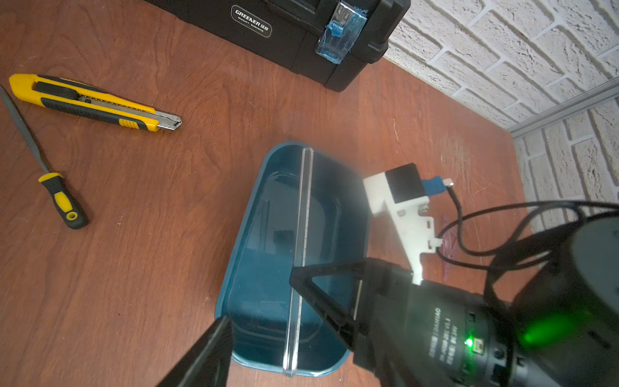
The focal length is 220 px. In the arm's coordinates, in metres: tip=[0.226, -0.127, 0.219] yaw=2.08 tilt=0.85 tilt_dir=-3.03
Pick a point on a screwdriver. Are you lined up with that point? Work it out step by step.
Screwdriver: pixel (64, 203)
Where the gripper would land if lowered straight down: (239, 285)
Gap right in the picture ≈ -0.184 m
Gap up in the picture ≈ 0.080 m
Picture right, in the arm's axes = (cos(yaw), sin(yaw)) = (cos(2.08), sin(2.08)) = (-0.487, 0.873)
Picture up, in the arm's axes = (-sin(yaw), cos(yaw)) = (-0.873, -0.487)
Move = gap right * picture right + gap up * picture up = -0.184 * (-0.487, 0.873) + 0.080 * (-0.873, -0.487) = (0.020, -0.200) m
New position = tip + move = (0.226, -0.127) + (0.020, -0.200) = (0.246, -0.327) m
Distance to move = sqrt(0.020^2 + (-0.200)^2) = 0.201 m
Lined up (within 0.02 m)? 0.201 >= 0.02, so no
